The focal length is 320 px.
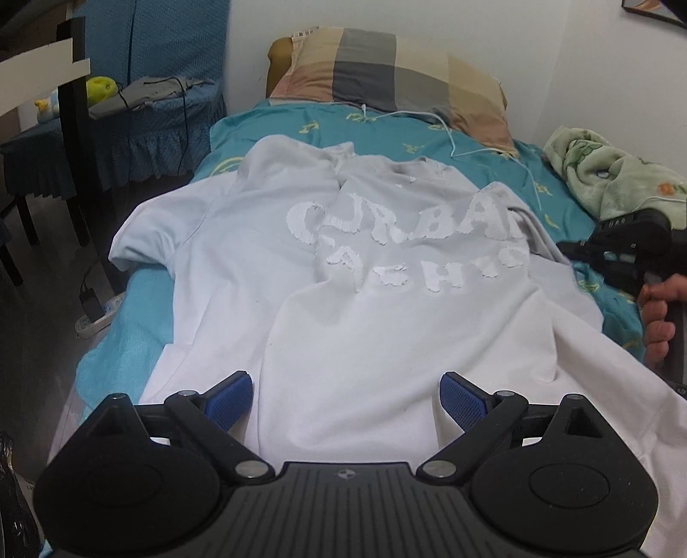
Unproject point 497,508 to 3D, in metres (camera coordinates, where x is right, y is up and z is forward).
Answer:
(0.027, -0.038, 0.044)

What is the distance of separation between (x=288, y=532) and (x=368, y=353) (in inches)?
6.17

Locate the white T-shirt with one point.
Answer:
(344, 275)

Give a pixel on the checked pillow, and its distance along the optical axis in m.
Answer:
(387, 69), 0.732 m

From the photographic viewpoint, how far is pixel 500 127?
2.609 ft

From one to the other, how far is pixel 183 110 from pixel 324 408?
0.827 metres

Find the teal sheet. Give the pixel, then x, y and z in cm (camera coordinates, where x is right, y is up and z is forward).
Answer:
(279,125), at (-12.8, 33.0, 53.6)

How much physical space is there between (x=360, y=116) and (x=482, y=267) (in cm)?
58.5

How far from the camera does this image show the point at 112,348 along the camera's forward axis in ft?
0.654

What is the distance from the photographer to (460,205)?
0.301 meters

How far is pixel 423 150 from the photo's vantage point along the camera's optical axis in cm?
55.0

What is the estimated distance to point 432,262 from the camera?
27.1 cm

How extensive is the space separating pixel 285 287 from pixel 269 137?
218 millimetres

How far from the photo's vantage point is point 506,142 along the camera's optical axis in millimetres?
785

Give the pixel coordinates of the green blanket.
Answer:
[614,176]

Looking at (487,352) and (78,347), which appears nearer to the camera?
(487,352)

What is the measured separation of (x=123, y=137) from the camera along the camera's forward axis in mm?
613

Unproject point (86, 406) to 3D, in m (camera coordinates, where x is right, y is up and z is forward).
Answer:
(-0.194, -0.080, 0.169)

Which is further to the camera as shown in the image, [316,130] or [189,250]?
[316,130]

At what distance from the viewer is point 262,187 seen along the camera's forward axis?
1.039 feet
